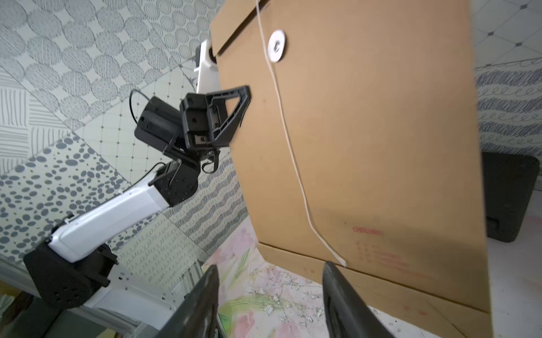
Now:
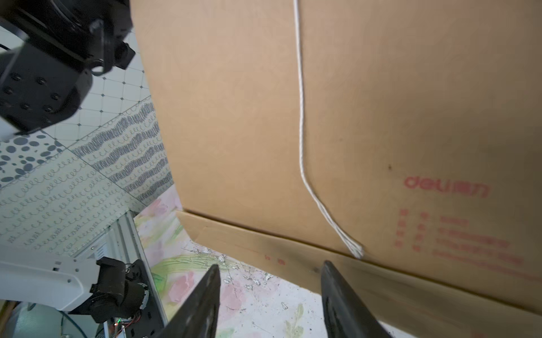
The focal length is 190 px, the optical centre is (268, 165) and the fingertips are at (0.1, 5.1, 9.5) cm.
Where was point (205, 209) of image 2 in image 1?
[270, 241]
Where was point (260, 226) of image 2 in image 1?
[297, 250]
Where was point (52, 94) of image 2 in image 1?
[188, 185]
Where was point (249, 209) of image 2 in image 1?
[291, 241]
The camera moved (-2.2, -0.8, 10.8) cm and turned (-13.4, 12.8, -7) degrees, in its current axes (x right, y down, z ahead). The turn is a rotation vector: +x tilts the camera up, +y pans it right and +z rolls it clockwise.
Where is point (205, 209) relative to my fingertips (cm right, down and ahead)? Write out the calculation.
Match in image 1: (270, 241)
Lens distortion: small, but non-square pixels can throw off triangulation
Estimated depth ~ 14.7 cm
Right of the camera ~ -4.9 cm
Down from the camera ~ 3.2 cm
Offset = (right, down, depth) - fingertips = (-4.9, 3.2, 14.7) - (0.1, 5.1, 9.5) = (-5.0, -1.9, 5.2) cm
Is that point where the fingertips would close? no
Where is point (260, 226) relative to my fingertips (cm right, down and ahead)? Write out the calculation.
Match in image 1: (297, 250)
Lens distortion: small, but non-square pixels can throw off triangulation
Estimated depth ~ 12.6 cm
Right of the camera ~ -0.5 cm
Down from the camera ~ 3.8 cm
Offset = (right, down, depth) - fingertips = (-0.5, 3.8, 12.6) - (0.1, 5.1, 9.5) = (-0.6, -1.3, 3.1) cm
Is that point where the fingertips would close? no
